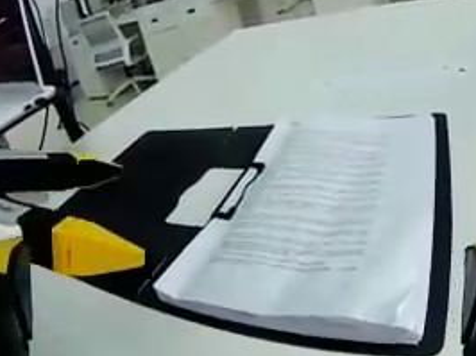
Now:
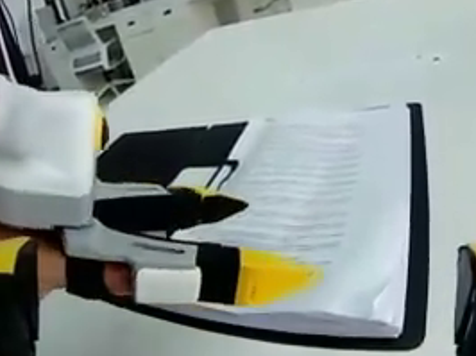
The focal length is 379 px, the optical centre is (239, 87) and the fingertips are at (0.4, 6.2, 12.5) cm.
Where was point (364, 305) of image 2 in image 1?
[387, 311]
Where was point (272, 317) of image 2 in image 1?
[294, 320]
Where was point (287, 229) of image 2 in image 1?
[312, 234]
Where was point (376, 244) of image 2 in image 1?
[400, 252]
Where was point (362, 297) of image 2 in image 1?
[385, 304]
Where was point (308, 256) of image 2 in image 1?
[333, 262]
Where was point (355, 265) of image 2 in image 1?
[378, 272]
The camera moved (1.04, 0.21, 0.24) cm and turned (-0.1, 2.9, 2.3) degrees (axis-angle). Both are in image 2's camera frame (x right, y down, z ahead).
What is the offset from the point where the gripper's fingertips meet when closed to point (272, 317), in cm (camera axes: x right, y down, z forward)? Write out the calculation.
In image 1: (294, 320)
Lens distortion: too large to triangulate
Depth by eye ≈ 22.0 cm
Right of the camera ≈ 2.2 cm
Down from the camera ≈ 15.4 cm
Offset = (right, down, depth) − fingertips = (2.2, 15.4, 22.0) − (0.4, 6.2, 12.5) = (1.8, 9.2, 9.5) cm
Is that point where the fingertips would close? no
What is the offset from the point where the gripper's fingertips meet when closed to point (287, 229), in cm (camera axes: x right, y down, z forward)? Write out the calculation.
In image 1: (312, 234)
Lens distortion: too large to triangulate
Depth by eye ≈ 30.1 cm
Right of the camera ≈ 4.0 cm
Down from the camera ≈ 11.9 cm
Offset = (right, down, depth) − fingertips = (4.0, 11.9, 30.1) − (0.4, 6.2, 12.5) = (3.6, 5.7, 17.6) cm
Is that point where the fingertips would close? no
